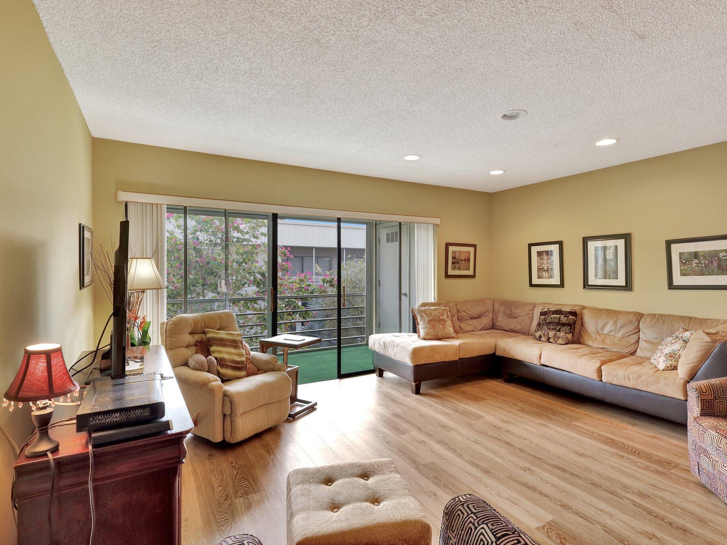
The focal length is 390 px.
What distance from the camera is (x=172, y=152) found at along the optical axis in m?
4.01

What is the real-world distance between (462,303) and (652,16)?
13.6 ft

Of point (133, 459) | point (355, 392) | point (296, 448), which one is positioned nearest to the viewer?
point (133, 459)

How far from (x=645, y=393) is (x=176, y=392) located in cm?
378

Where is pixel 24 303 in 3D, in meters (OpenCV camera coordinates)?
(-1.36, 0.13, 1.59)

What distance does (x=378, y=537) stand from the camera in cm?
146

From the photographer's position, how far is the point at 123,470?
1.35 metres

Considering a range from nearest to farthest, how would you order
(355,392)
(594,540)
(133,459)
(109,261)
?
(133,459) → (594,540) → (109,261) → (355,392)

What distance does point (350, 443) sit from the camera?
312 cm

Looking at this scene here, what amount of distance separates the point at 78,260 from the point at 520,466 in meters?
3.47

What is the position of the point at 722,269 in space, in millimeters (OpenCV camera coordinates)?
(3439, -25, 3731)

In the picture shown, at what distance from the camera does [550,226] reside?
211 inches

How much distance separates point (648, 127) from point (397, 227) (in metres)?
3.03

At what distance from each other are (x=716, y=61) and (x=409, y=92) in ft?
5.76

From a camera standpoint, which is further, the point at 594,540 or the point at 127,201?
the point at 127,201

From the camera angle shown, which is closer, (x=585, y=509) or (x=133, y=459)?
(x=133, y=459)

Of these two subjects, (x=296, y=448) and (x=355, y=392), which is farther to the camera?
(x=355, y=392)

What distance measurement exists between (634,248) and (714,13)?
3.14 m

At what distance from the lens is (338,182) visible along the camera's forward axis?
500 centimetres

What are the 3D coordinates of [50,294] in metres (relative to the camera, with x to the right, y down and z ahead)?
(-1.60, 0.11, 2.02)

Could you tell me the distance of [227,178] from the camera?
4292 millimetres

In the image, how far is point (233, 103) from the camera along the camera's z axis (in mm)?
2849

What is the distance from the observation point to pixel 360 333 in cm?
567
